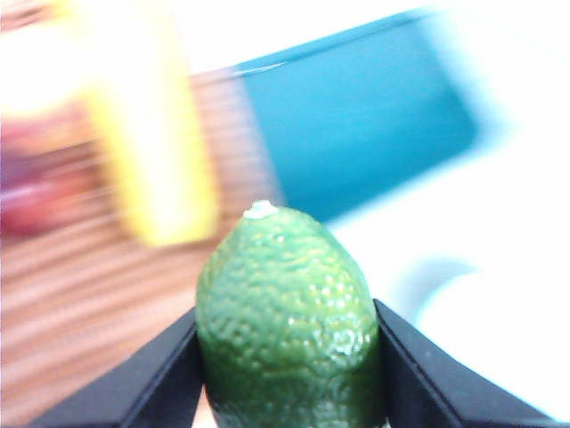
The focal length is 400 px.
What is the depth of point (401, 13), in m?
0.393
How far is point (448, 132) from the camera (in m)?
0.371
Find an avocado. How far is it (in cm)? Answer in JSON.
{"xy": [290, 313], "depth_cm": 8.5}
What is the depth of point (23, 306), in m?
0.263
